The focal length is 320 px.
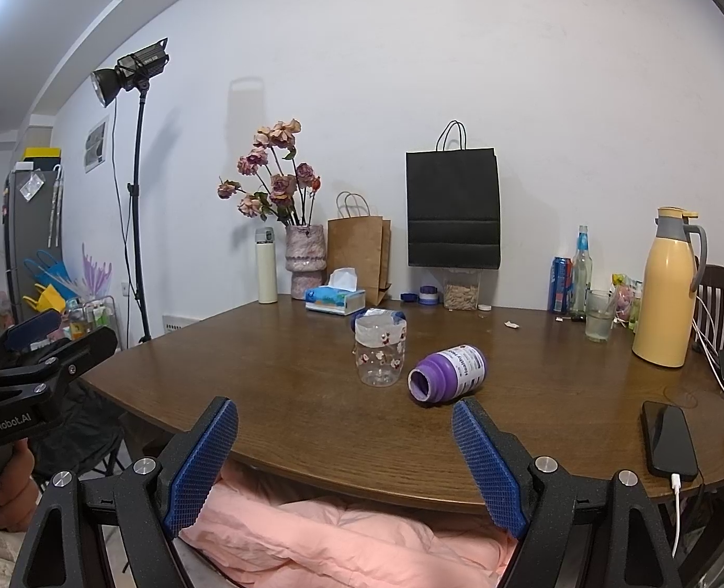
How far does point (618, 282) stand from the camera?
75.4 cm

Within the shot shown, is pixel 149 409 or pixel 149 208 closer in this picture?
pixel 149 409

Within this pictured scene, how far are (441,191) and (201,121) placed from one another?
3.657 feet

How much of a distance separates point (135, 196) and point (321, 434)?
1.103 metres

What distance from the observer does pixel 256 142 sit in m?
0.863

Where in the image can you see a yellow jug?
(664,291)

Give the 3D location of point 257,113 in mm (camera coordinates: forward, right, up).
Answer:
(1085, -404, 723)

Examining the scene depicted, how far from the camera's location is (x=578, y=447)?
265 millimetres

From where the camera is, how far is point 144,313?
3.310 ft

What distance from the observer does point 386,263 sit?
984 mm

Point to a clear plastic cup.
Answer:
[379, 353]

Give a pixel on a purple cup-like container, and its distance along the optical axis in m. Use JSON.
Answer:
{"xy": [447, 374], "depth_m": 0.371}

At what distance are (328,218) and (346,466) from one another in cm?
91.2

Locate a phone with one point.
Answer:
[669,439]

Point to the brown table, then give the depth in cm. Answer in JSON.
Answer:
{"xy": [297, 417], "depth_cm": 36.2}

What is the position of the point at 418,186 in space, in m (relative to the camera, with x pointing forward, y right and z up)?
(0.855, 0.160, 0.300)

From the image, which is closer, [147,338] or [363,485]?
[363,485]

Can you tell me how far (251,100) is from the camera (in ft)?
3.544

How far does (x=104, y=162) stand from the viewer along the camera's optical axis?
4.788ft

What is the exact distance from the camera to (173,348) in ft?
1.904

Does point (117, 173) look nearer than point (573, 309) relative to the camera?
No

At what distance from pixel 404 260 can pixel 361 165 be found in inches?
13.58
